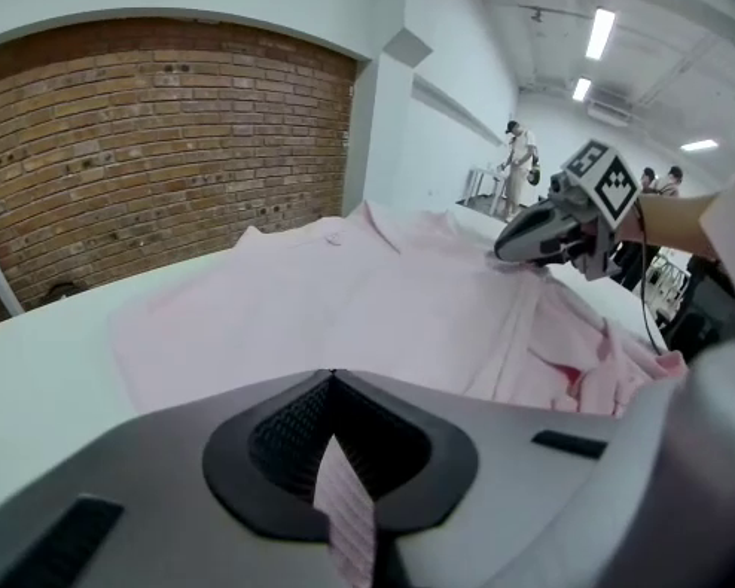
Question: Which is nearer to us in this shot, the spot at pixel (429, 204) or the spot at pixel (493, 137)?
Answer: The spot at pixel (429, 204) is closer to the camera.

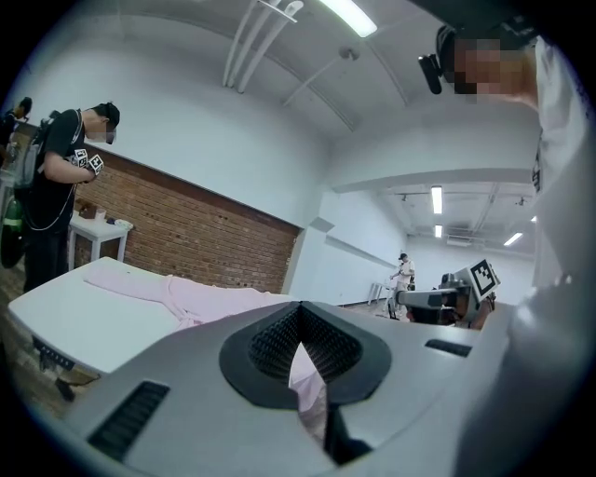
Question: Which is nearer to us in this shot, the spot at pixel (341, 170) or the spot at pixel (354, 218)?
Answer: The spot at pixel (341, 170) is closer to the camera.

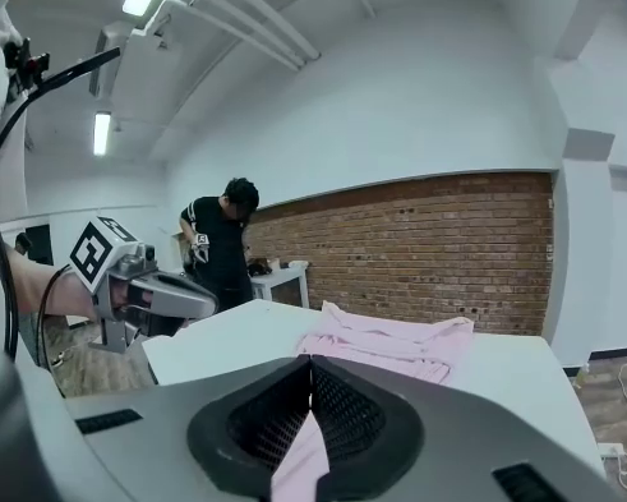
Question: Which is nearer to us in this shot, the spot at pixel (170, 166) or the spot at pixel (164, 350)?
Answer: The spot at pixel (164, 350) is closer to the camera.

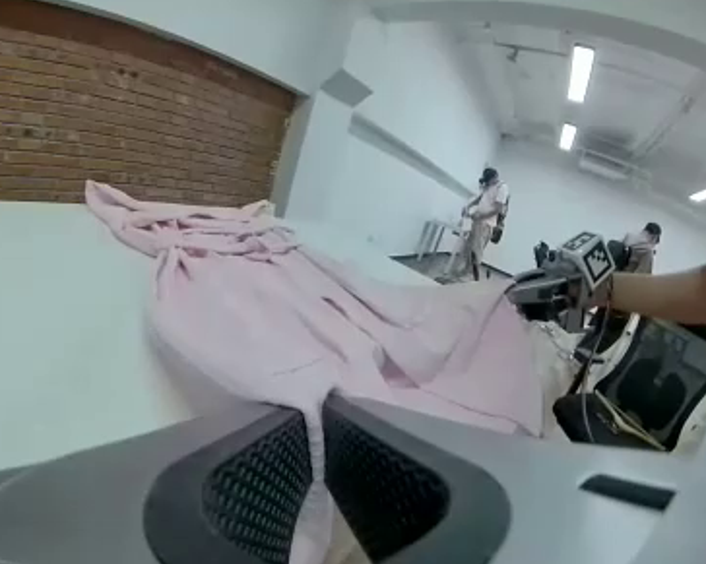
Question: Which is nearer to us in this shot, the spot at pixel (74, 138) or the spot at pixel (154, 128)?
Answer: The spot at pixel (74, 138) is closer to the camera.

